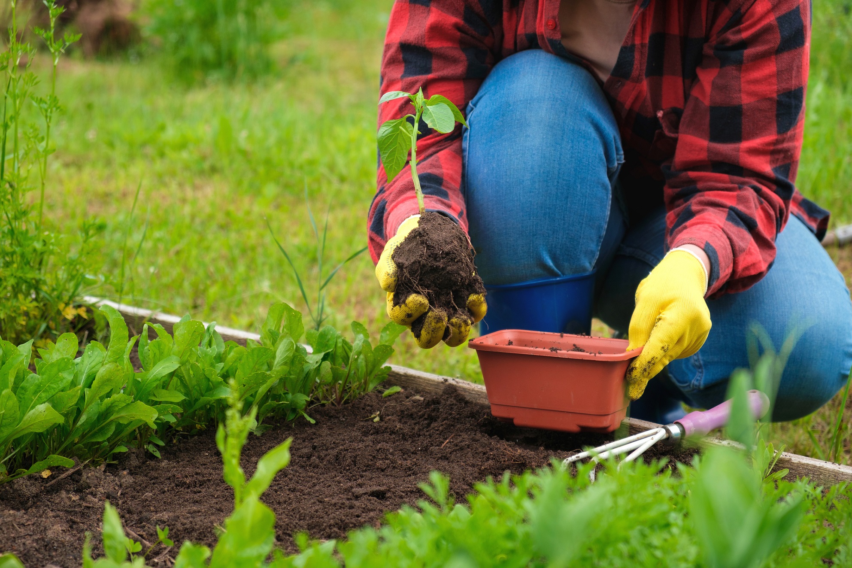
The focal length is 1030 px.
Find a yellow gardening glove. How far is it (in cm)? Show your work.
Location: (668, 318)
Endpoints: (635, 398), (690, 255)
Size in the image = √((690 - 635)² + (398 - 255)²) = 153 px
Real size ≈ 17.7 cm
Depth = focal length × real size / size in the image = 1030 × 17.7 / 153 = 119.2 cm
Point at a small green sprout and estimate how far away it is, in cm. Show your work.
Location: (407, 135)
Endpoints: (389, 181), (434, 95)
Size in the image = √((434 - 389)² + (181 - 95)²) = 97 px
Real size ≈ 11.3 cm
Depth = focal length × real size / size in the image = 1030 × 11.3 / 97 = 120.0 cm
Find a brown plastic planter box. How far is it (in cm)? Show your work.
Location: (555, 378)
Endpoints: (480, 365), (624, 390)
Size in the image = √((624 - 480)² + (390 - 365)²) = 146 px
Real size ≈ 16.8 cm
Depth = focal length × real size / size in the image = 1030 × 16.8 / 146 = 118.5 cm
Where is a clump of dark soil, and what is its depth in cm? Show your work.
Location: (436, 268)
Endpoints: (429, 211), (447, 338)
Size in the image = √((447 - 429)² + (338 - 211)²) = 128 px
Real size ≈ 14.1 cm
Depth = focal length × real size / size in the image = 1030 × 14.1 / 128 = 113.5 cm
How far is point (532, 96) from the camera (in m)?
1.345
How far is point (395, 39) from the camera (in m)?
1.377
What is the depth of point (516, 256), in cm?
133.2
